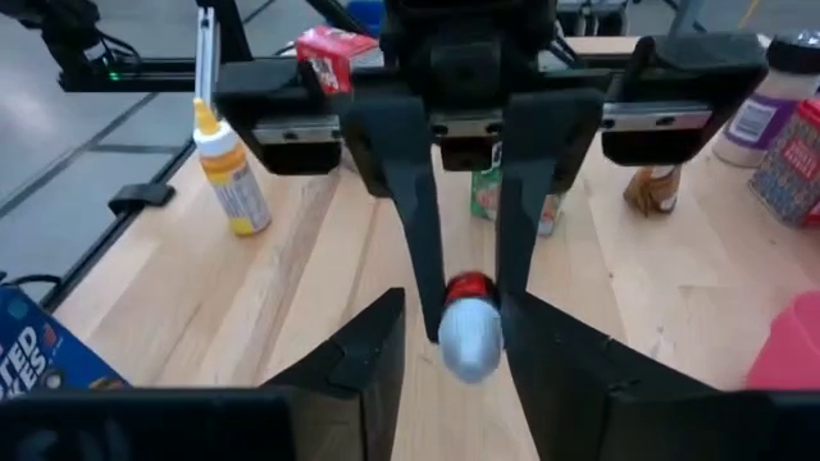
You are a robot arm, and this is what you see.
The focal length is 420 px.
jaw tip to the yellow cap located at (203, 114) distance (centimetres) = 27.2
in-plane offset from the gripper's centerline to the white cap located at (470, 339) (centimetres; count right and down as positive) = 0.5, 1.1
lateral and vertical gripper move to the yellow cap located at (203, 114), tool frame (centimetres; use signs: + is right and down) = -16.3, -3.2
